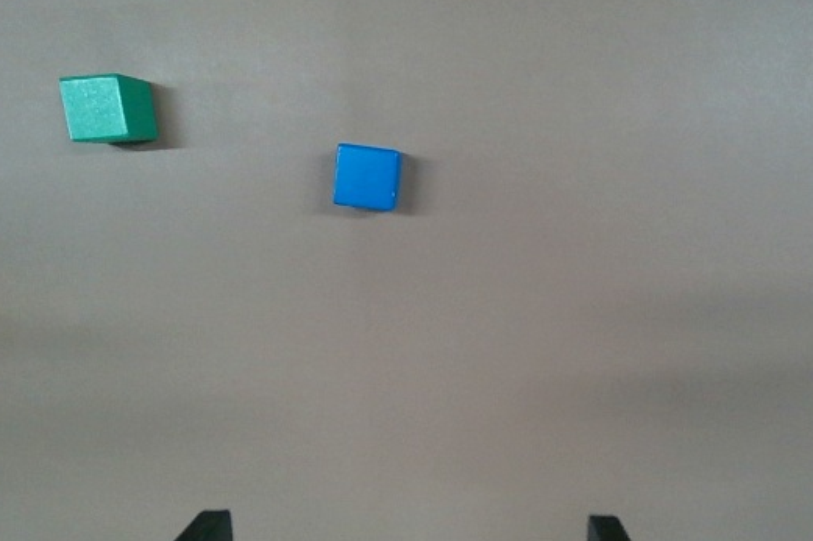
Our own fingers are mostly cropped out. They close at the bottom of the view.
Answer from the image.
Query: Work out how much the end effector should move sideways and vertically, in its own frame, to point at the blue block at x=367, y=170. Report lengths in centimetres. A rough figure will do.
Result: Left 6 centimetres / up 13 centimetres.
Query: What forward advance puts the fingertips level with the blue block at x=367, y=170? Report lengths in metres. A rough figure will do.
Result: 0.35 metres.
